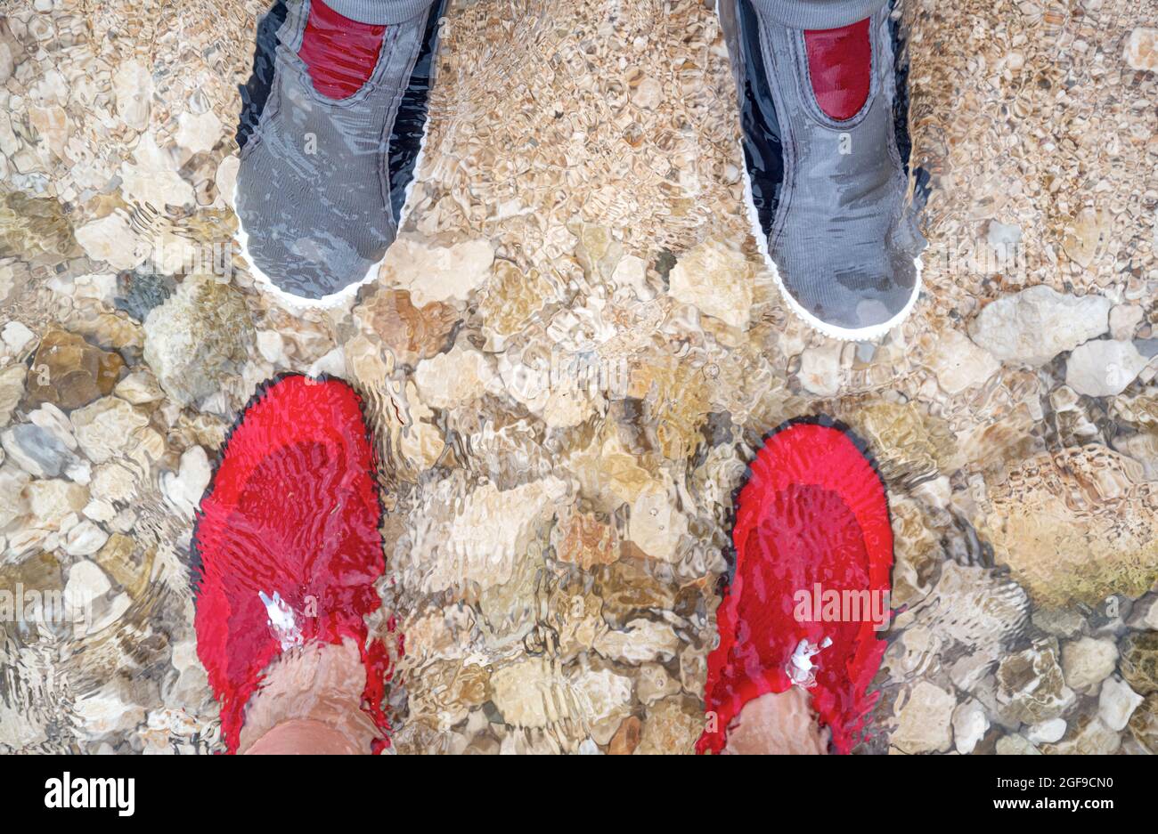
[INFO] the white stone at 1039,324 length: 77 mm
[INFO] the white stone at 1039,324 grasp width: 42 mm
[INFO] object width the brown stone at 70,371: 44 mm
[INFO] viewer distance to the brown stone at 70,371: 515 mm
